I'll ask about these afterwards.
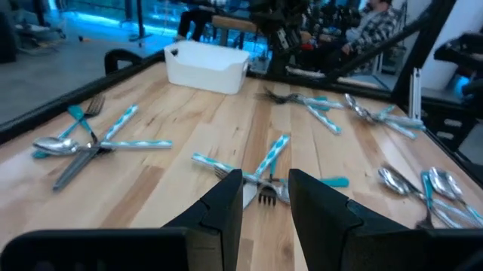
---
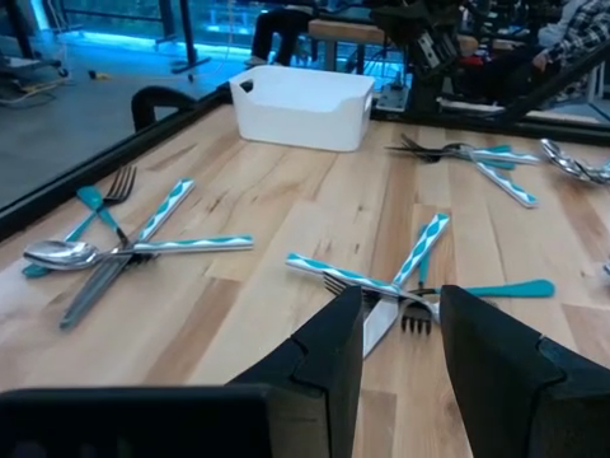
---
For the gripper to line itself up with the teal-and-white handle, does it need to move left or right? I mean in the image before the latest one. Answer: Right
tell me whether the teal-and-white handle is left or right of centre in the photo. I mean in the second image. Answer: Left
